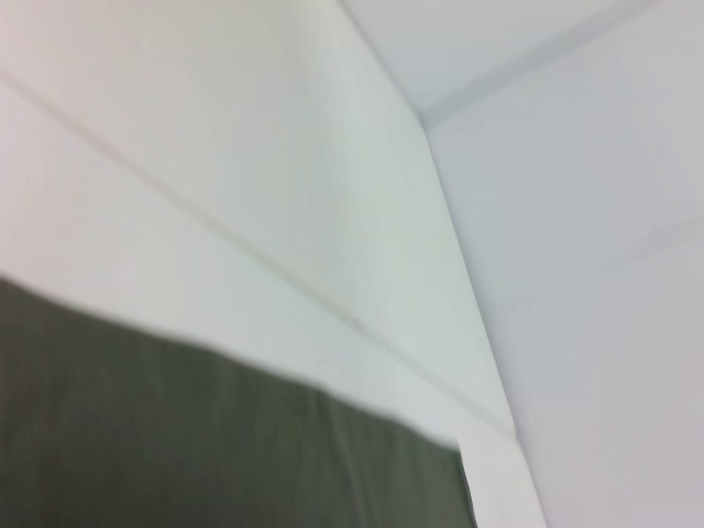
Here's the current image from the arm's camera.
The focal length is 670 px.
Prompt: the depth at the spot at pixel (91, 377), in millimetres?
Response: Its depth is about 280 mm.

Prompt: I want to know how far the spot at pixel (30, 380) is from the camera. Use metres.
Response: Estimated at 0.251 m.

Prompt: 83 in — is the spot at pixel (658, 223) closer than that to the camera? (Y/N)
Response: Y

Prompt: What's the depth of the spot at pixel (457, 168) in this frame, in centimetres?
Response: About 108.5 cm from the camera.

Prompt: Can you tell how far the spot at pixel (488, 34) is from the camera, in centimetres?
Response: Its depth is about 106.0 cm.

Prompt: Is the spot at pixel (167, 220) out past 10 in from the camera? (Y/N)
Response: Y

